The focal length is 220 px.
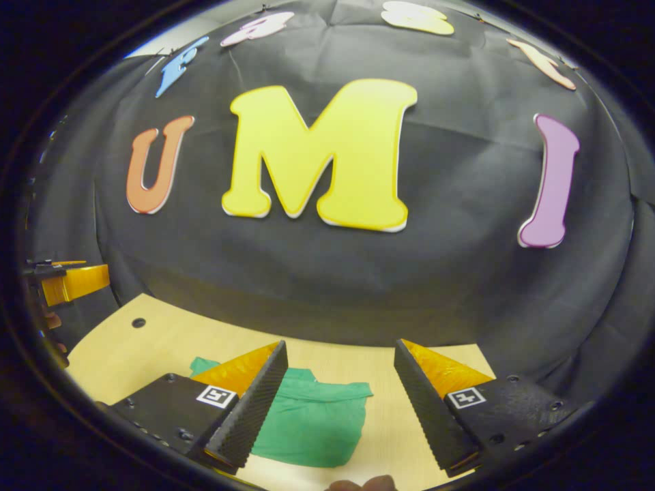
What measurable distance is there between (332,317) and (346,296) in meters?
0.083

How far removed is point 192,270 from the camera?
1.812 ft

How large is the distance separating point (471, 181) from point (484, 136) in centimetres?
11.5

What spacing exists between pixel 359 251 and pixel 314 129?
28.9 centimetres

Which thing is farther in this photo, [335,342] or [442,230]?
[335,342]

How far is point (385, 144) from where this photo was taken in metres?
0.340

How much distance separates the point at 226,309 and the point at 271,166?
0.477 m

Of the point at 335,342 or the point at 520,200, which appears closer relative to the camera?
the point at 520,200

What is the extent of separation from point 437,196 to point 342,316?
0.391 m

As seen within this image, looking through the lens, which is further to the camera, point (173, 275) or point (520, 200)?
point (173, 275)

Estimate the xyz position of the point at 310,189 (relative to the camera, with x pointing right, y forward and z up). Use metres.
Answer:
(-0.032, 0.398, 0.120)

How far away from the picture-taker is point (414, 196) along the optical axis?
375 millimetres

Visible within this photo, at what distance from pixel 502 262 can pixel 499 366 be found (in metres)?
0.493

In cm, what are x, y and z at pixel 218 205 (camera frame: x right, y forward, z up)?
(-24.9, 44.7, 10.4)

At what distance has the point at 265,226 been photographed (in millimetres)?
451

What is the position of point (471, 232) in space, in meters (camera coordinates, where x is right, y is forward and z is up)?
(0.298, 0.384, 0.032)

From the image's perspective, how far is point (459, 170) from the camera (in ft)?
1.092

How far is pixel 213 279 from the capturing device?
1.802 ft

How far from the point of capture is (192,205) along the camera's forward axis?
17.99 inches

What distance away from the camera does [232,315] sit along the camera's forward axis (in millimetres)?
594

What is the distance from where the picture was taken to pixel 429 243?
0.413 meters
